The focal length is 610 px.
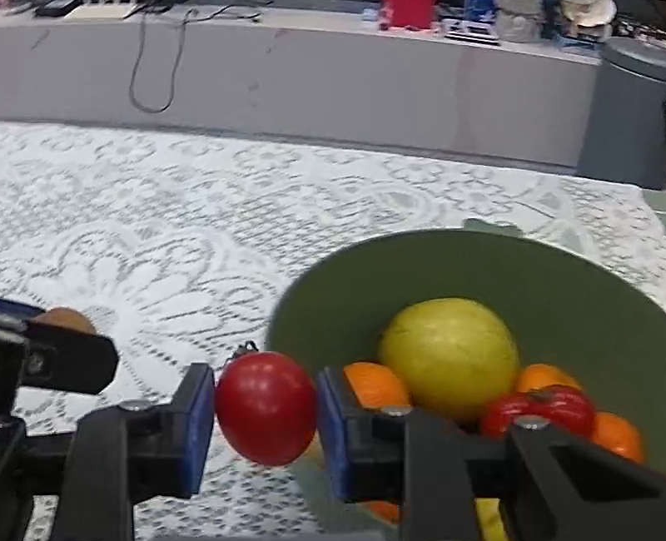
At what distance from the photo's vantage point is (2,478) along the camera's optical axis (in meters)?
0.074

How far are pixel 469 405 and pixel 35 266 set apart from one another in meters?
0.307

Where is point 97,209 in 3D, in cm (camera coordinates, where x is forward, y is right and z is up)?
(48.3, -19.1, 4.9)

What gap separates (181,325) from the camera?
37.0 centimetres

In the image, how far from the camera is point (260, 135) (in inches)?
66.20

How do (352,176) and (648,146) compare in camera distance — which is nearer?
(352,176)

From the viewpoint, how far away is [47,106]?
1673mm

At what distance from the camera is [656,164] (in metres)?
1.382

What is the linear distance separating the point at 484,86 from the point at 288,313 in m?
1.447

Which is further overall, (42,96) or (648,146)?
(42,96)

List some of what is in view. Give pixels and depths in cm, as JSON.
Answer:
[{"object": "tomato", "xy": [265, 407], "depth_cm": 14.2}]

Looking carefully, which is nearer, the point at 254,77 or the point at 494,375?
the point at 494,375

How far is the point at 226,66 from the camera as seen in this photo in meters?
1.580

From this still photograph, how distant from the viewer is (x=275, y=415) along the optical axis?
0.143m

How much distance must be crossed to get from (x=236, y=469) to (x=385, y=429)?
0.197 m

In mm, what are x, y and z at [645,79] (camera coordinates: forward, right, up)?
(1271, 734, 425)

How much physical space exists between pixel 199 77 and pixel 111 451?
5.399 feet

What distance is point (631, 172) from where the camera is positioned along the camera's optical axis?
1.410m
